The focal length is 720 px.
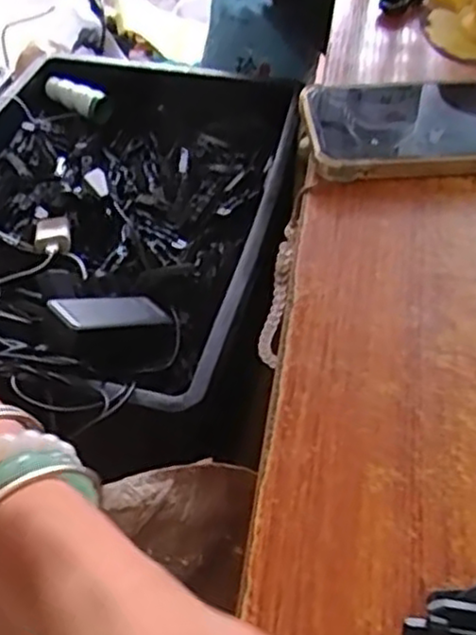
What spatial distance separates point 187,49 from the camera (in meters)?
1.374

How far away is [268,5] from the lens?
99.5 centimetres

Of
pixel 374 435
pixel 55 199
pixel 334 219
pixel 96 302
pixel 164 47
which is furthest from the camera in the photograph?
pixel 164 47

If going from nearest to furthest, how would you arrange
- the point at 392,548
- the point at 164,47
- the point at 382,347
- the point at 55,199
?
1. the point at 392,548
2. the point at 382,347
3. the point at 55,199
4. the point at 164,47

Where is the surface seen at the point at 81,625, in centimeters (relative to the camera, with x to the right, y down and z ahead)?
(-3.2, 6.3, 14.8)

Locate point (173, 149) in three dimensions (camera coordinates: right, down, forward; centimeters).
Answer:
(-9.0, -23.2, 98.7)

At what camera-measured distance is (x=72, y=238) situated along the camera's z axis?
84.4cm

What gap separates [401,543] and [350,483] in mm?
27

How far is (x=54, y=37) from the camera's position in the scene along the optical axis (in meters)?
1.269

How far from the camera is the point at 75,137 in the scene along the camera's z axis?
1.005m

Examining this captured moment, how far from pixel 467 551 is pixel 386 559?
0.092 feet

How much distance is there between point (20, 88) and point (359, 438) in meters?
0.889

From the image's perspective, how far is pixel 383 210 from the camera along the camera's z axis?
0.369 metres

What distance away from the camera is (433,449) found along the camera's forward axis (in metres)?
0.269

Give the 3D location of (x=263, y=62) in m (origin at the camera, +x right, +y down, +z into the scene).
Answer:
(0.039, -0.397, 1.113)

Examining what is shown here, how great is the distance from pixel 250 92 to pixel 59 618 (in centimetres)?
93.9

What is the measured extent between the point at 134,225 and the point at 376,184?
1.731ft

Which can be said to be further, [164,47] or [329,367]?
[164,47]

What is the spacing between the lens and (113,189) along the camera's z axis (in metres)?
0.923

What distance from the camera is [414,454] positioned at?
0.877ft

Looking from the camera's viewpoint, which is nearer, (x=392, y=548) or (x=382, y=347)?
(x=392, y=548)

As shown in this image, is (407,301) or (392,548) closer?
(392,548)

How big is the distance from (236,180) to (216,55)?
31.5cm
